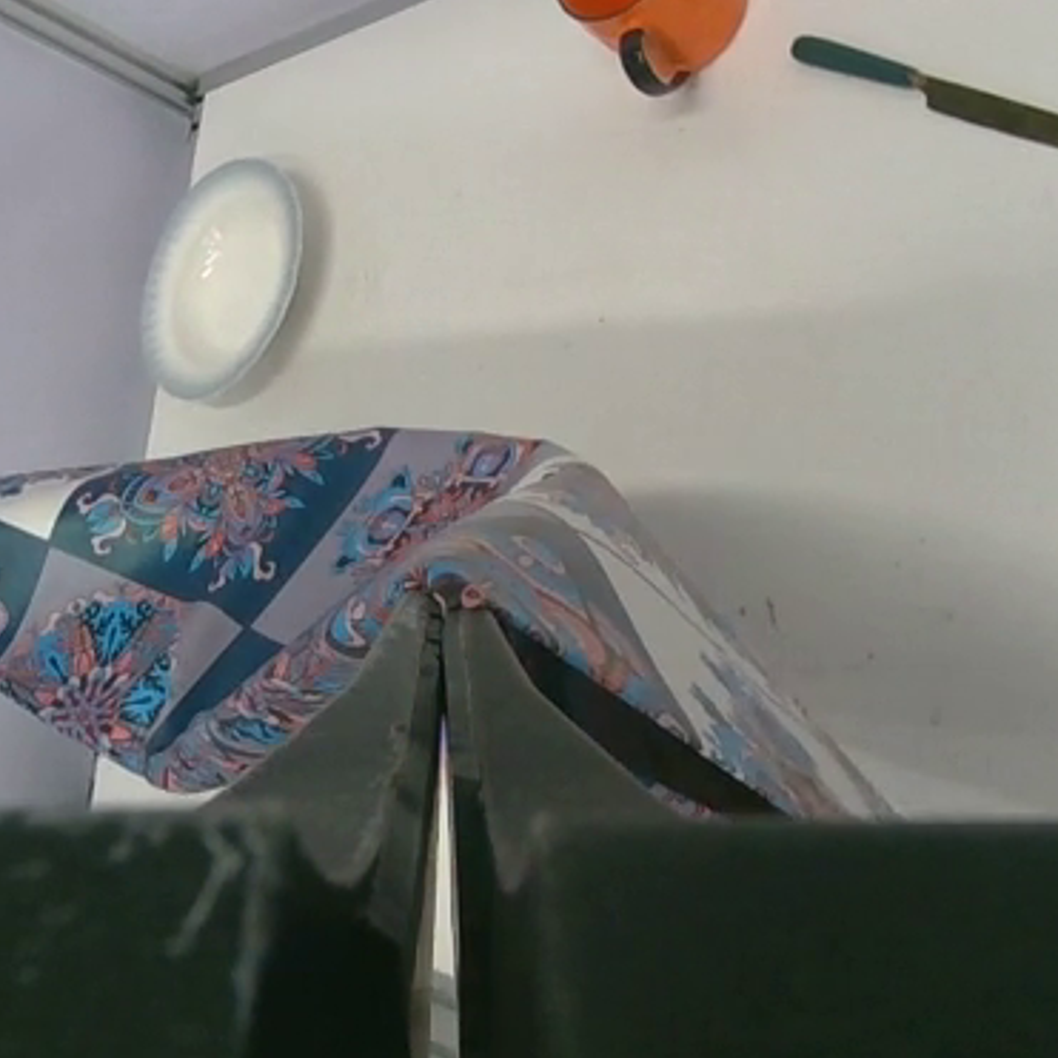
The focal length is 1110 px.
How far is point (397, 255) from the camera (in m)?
0.839
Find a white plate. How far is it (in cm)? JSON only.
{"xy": [226, 263], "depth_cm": 96.2}
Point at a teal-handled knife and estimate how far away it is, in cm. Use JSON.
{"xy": [948, 98], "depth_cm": 57.6}
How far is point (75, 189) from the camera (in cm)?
104.3
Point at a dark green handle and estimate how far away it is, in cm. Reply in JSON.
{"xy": [822, 55], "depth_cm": 62.9}
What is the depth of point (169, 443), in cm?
99.2
